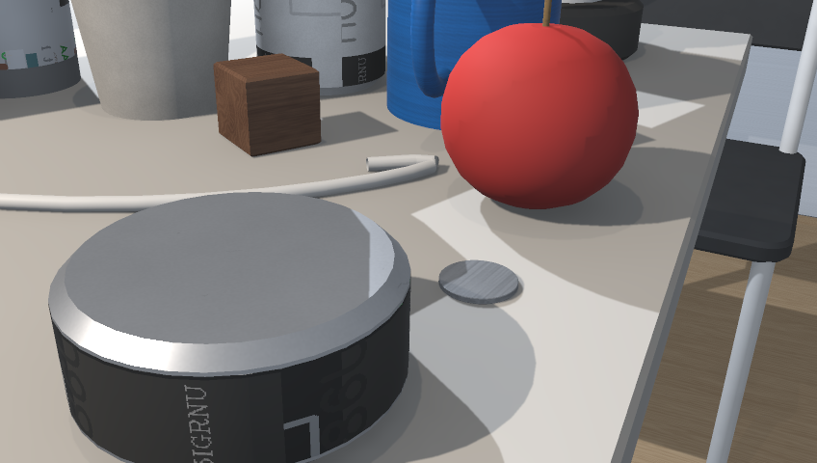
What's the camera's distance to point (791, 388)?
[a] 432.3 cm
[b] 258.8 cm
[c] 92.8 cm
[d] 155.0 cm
[d]
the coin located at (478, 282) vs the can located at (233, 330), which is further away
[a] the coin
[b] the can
[a]
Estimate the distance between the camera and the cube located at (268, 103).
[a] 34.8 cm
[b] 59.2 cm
[a]
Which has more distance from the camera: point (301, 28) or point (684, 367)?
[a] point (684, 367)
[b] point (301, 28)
[a]
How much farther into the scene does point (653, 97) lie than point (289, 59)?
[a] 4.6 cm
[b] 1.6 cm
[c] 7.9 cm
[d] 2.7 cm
[c]
